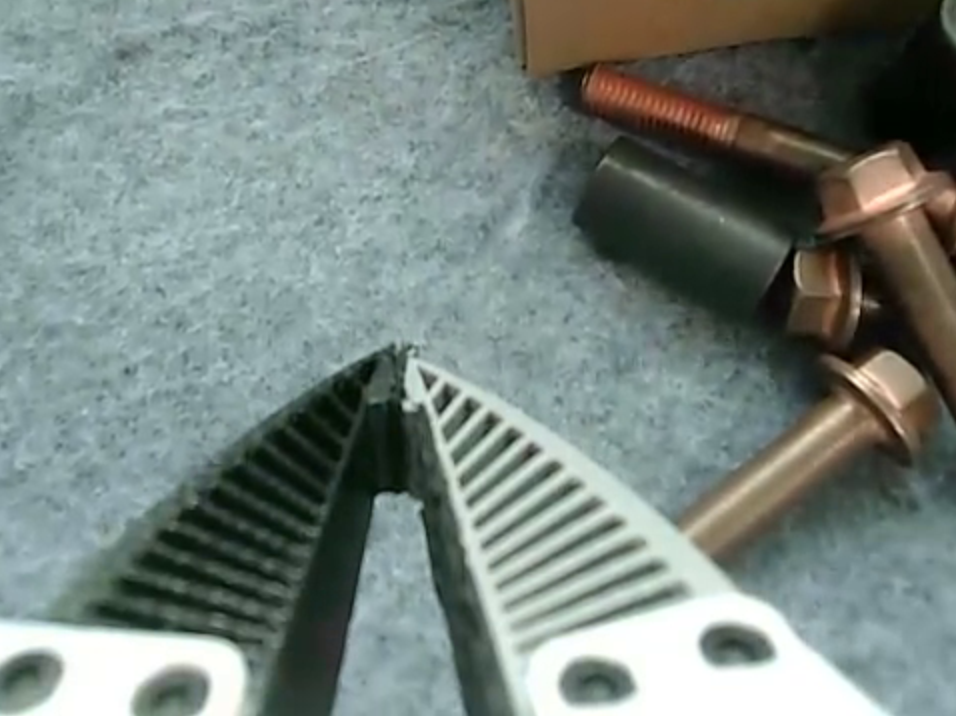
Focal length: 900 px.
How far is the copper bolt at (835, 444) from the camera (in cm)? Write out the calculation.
Actual size ~ 3.6 cm
Edge pixels: (749, 540), (908, 364)
Size in the image = sqrt((908 - 749)**2 + (540 - 364)**2) = 237 px
Distance from the camera = focal length * actual size / size in the image = 900 * 3.6 / 237 = 13.7 cm
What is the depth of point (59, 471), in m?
0.162
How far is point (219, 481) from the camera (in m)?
0.099
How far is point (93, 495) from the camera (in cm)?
16.0
